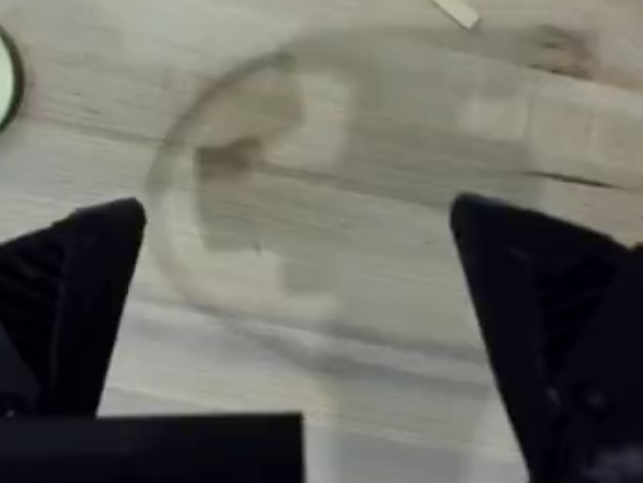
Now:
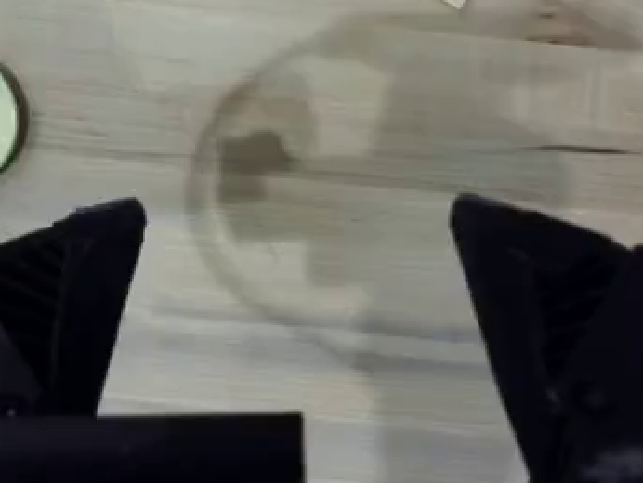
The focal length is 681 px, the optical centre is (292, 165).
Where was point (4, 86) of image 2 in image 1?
[4, 52]
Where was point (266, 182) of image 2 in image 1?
[258, 179]
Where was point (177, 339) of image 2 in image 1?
[151, 325]
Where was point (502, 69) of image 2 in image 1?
[502, 93]
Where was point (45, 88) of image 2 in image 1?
[44, 59]
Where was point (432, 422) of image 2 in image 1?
[394, 431]
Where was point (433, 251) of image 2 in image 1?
[415, 264]
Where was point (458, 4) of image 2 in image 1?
[467, 24]
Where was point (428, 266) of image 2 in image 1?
[408, 278]
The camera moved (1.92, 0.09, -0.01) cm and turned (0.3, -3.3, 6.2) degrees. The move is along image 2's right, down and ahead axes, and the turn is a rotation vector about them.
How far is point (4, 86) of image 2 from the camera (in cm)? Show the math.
In image 1: (4, 52)
Lens distortion: small
Corrected for the turn = (4, 52) rotated by (-0.3, 3.3, -6.2) degrees = (39, 87)
Shift in x = 39 - 4 = 35 px
Pixels from centre = 39 - 292 = -253 px
Depth = (focal length * move right - pixels from centre * move ahead) / shift = (681 * 1.92 - (-253) * (-0.01)) / 35 = (1307.52 - 2.53) / 35 = 1304.99 / 35 = 37.3 cm
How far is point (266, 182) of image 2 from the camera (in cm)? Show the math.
In image 1: (258, 179)
Lens distortion: small
Corrected for the turn = (258, 179) rotated by (-0.3, 3.3, -6.2) degrees = (299, 184)
Shift in x = 299 - 266 = 33 px
Pixels from centre = 299 - 292 = 7 px
Depth = (focal length * move right - pixels from centre * move ahead) / shift = (681 * 1.92 - 7 * (-0.01)) / 33 = (1307.52 - (-0.07)) / 33 = 1307.59 / 33 = 39.6 cm
